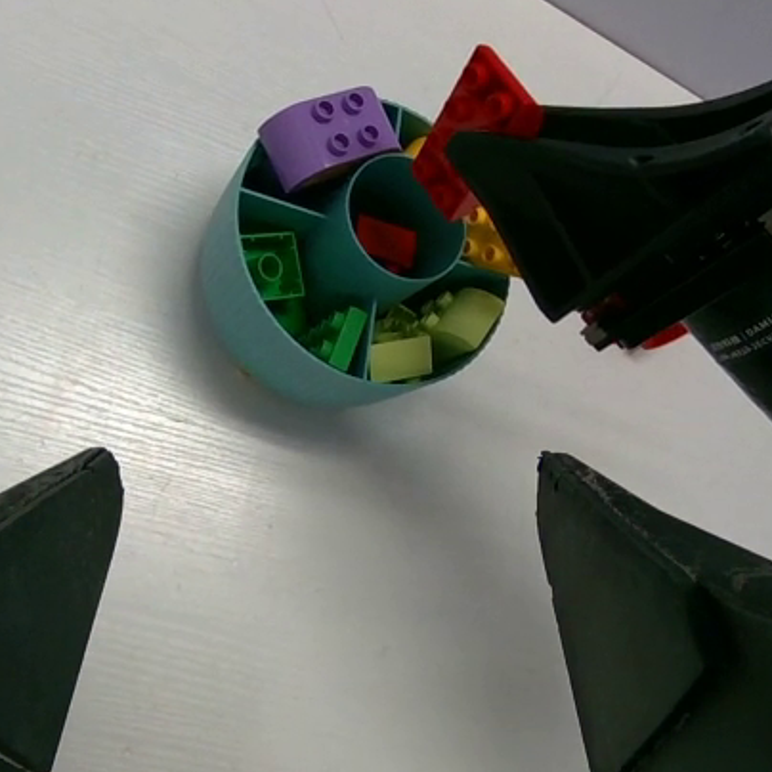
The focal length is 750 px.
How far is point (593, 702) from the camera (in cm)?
11.3
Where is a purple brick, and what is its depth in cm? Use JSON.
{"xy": [321, 136], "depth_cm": 32.9}
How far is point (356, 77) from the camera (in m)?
0.49
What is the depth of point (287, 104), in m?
0.47
